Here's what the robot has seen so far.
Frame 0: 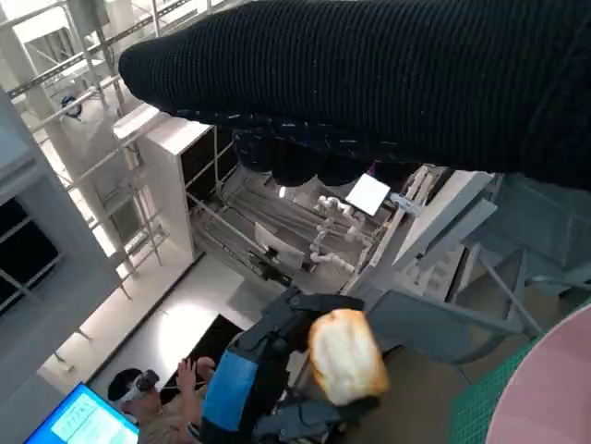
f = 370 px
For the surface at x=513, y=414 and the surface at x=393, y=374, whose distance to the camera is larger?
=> surface at x=393, y=374
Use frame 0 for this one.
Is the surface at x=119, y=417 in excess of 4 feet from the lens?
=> Yes
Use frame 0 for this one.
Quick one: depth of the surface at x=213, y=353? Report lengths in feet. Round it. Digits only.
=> 13
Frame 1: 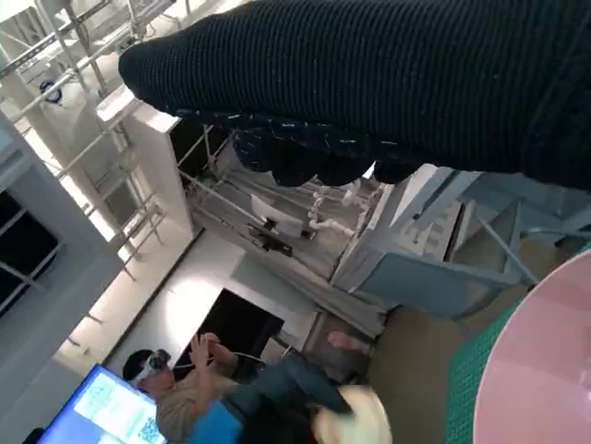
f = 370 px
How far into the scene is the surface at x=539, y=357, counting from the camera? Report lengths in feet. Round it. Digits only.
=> 1
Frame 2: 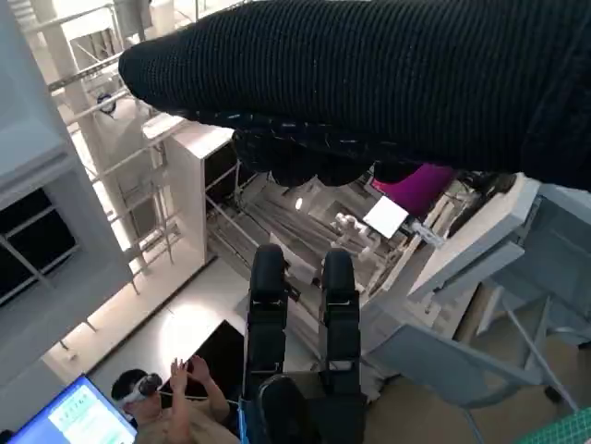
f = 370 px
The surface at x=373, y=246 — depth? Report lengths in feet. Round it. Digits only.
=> 12
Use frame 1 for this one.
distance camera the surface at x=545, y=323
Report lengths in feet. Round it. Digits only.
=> 1
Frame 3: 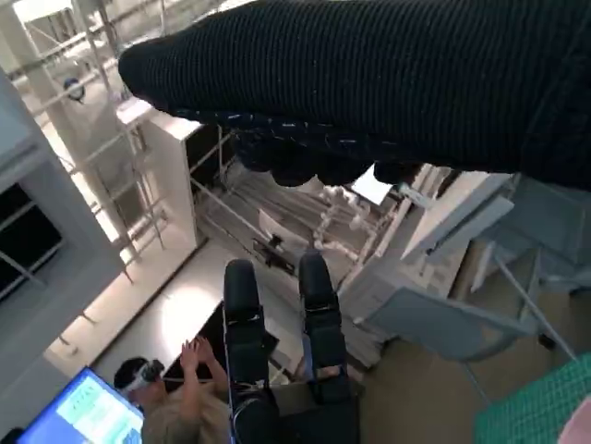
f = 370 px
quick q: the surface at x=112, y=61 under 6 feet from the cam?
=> No
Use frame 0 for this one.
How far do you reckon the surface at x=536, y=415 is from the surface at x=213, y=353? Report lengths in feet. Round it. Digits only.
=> 13
